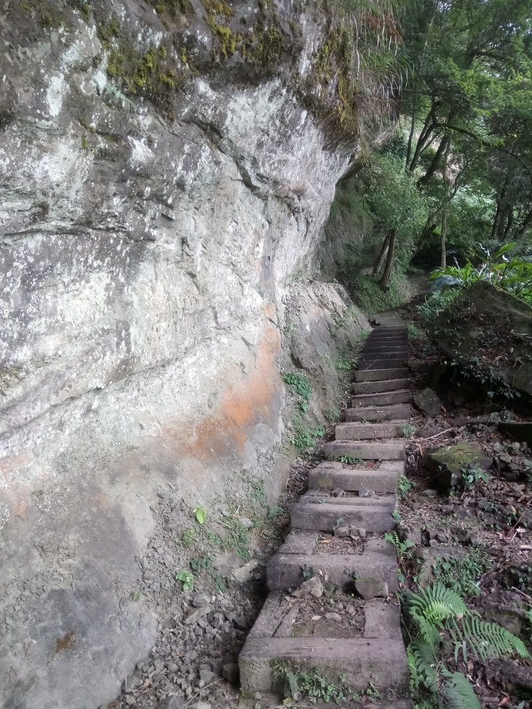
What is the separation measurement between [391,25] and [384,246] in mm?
8036

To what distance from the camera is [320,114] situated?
5.58 meters

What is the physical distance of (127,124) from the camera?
10.5 feet

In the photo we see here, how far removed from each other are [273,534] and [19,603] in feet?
7.31

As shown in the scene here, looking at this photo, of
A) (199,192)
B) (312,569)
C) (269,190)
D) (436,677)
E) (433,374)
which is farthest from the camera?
(433,374)

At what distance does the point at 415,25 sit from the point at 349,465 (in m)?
9.69

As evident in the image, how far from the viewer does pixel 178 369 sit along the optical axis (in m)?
4.45

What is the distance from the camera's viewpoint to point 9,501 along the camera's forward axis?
300cm

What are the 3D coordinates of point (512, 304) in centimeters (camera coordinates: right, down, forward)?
(312, -64, 608)

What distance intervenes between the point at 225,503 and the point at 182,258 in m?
2.25

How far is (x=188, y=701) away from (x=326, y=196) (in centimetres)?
737

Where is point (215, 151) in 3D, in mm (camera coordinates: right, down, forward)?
(-442, -1782, 4219)

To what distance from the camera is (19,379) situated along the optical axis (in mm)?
3072

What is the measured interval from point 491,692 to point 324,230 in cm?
1092

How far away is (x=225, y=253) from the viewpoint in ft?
16.8

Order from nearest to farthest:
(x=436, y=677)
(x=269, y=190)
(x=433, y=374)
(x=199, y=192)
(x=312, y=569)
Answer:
(x=436, y=677) → (x=312, y=569) → (x=199, y=192) → (x=269, y=190) → (x=433, y=374)

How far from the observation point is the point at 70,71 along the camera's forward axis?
270 cm

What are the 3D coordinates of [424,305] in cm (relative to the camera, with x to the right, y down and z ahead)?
(355, -109, 1072)

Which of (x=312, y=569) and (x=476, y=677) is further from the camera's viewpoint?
(x=312, y=569)

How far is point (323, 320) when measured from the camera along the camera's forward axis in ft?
26.2

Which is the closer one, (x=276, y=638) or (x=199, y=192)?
(x=276, y=638)

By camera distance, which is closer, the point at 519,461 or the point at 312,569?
the point at 312,569

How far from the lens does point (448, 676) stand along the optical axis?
2.86 m
